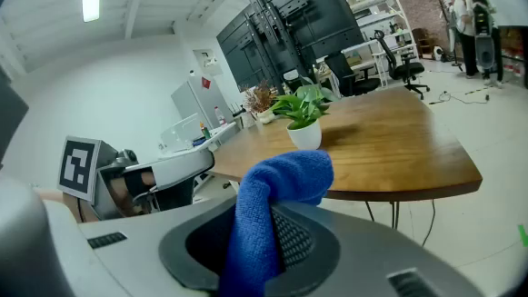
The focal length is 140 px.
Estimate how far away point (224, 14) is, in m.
2.472
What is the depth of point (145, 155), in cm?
159.2
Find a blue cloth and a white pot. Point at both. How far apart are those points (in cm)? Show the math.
Blue cloth: at (299, 176), depth ≈ 10.3 cm
White pot: at (307, 138), depth ≈ 35.9 cm
Offset across the image ≈ 10.7 cm
Depth offset = 35.9 - 10.3 = 25.6 cm
Distance = √(offset across the image² + depth offset²) = √(10.7² + 25.6²) = 27.7 cm
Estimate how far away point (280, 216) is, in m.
0.077
